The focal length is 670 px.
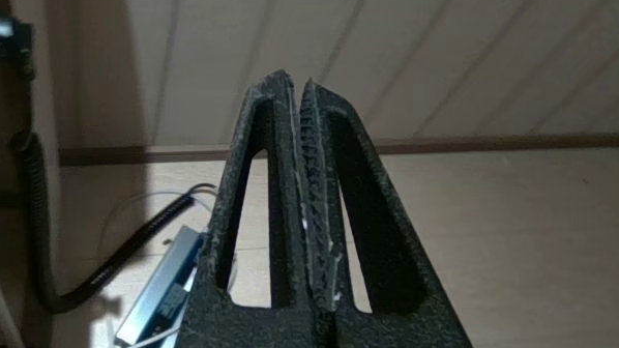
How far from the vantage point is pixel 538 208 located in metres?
1.336

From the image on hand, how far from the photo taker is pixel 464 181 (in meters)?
1.298

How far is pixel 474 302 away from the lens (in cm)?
124.7

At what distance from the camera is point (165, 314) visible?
112.3cm

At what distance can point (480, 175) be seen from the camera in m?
1.311

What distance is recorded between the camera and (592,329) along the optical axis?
50.77 inches
